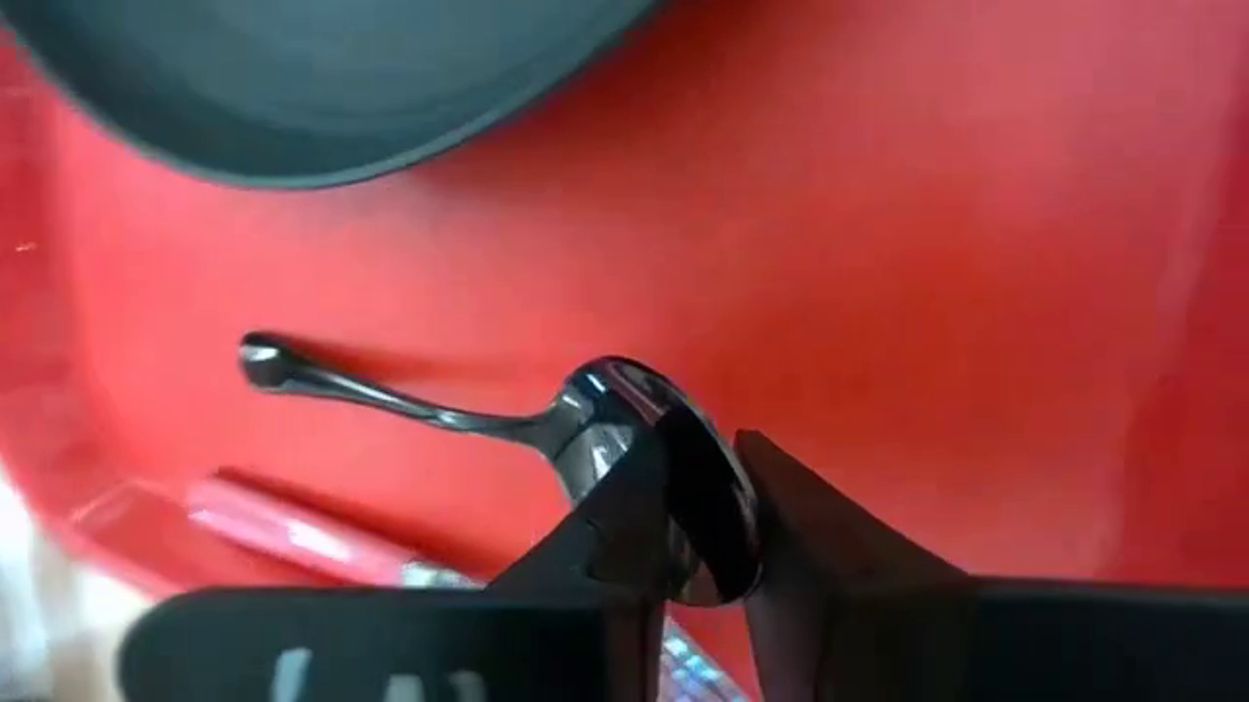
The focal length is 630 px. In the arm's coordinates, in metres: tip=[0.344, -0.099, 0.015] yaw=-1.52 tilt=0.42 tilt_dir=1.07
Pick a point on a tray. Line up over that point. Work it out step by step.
Tray: at (879, 207)
Spot straight below the gripper: (718, 433)
Offset right in the image ≈ 0.028 m
Offset up in the image ≈ 0.044 m
Image right, in the arm's axes = (cos(yaw), sin(yaw)) = (cos(-1.52), sin(-1.52)) = (0.051, -0.999)
Image up, in the arm's axes = (-sin(yaw), cos(yaw)) = (0.999, 0.051)
Move = offset right · image right + offset up · image up = 0.028 · (0.051, -0.999) + 0.044 · (0.999, 0.051) = (0.045, -0.026) m
New position = tip + move = (0.344, -0.099) + (0.045, -0.026) = (0.389, -0.125) m
Distance to move = √(0.045² + (-0.026)²) = 0.052 m
Already lined up (within 0.02 m)? 0.052 ≥ 0.02, so no
